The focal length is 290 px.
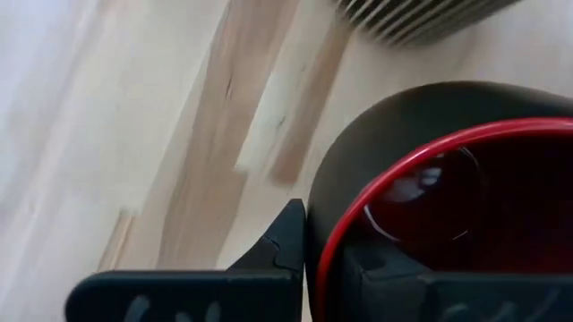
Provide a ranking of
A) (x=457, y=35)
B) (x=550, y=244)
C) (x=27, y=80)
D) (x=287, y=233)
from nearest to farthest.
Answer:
(x=287, y=233) < (x=550, y=244) < (x=27, y=80) < (x=457, y=35)

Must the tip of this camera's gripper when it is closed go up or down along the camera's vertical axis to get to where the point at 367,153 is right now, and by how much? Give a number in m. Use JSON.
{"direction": "up", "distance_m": 0.022}

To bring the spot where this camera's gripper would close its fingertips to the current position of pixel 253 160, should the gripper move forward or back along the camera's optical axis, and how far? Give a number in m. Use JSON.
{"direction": "forward", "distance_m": 0.089}

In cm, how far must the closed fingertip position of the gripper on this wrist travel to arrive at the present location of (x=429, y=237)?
6.3

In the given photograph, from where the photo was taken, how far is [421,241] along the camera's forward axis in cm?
13.5

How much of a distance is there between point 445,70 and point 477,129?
201 mm

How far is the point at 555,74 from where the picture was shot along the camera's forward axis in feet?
0.843

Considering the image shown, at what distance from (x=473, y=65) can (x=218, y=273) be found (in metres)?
0.275

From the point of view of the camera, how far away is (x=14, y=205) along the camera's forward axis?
0.168 meters

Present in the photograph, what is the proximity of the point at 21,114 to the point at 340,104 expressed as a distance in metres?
0.200

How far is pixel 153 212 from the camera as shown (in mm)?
185

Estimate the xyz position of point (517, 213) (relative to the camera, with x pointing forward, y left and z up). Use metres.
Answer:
(0.122, -0.097, -0.021)

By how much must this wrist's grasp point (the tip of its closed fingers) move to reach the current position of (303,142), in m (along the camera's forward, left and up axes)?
(0.097, -0.001, 0.034)

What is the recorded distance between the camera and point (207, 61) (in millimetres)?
191

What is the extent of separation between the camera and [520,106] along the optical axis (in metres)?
0.067

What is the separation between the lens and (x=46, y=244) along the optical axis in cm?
17.1

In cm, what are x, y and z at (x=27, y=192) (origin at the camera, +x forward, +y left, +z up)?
(16.9, 15.4, -1.7)

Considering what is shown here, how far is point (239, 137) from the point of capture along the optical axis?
196mm

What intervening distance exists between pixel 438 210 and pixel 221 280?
12.4 centimetres

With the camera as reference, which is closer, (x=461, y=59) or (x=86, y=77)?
(x=86, y=77)

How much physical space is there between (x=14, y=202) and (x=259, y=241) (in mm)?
181

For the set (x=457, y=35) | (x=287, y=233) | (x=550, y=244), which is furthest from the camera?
(x=457, y=35)

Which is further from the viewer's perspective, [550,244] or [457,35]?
[457,35]

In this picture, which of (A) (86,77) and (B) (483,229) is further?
(A) (86,77)

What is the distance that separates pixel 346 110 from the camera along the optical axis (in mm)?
213

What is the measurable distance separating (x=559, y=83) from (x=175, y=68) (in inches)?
12.75

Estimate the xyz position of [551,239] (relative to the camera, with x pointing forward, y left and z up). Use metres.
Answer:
(0.114, -0.104, -0.030)
